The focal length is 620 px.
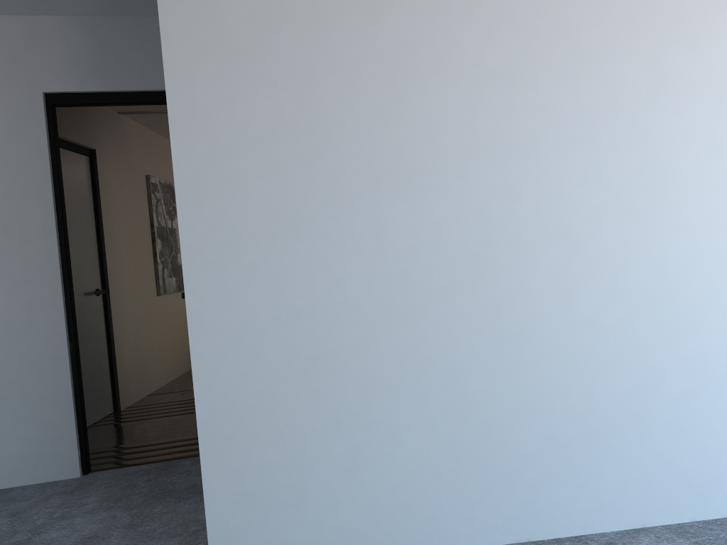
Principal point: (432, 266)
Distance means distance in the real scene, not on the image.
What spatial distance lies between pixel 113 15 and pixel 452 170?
2.42m

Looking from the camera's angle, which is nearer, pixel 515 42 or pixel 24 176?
pixel 515 42

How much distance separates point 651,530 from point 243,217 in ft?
5.99

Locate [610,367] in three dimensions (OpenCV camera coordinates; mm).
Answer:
(643, 368, 2259)

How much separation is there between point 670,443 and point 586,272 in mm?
704

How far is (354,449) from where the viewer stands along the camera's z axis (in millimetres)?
2188

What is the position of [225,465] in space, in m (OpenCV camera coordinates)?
(-0.71, 0.69, 2.15)

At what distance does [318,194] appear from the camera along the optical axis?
7.09ft

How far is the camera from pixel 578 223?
2.24 meters

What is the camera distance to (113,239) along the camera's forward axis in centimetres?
512

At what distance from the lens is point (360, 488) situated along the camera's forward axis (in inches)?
86.3

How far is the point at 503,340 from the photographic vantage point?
222 cm

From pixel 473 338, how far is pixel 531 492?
0.60m

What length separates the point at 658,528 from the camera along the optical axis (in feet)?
7.43

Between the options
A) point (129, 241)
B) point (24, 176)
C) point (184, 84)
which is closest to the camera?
point (184, 84)

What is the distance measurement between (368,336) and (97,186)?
12.4 feet

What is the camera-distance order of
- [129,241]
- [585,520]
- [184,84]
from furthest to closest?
[129,241]
[585,520]
[184,84]

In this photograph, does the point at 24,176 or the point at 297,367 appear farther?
the point at 24,176

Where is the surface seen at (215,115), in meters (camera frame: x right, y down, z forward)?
(-0.74, -0.51, 2.13)

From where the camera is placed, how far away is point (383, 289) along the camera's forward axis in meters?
2.18

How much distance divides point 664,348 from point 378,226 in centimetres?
112

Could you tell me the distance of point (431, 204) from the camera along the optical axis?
2.19 m

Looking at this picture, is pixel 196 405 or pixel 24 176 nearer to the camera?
pixel 196 405
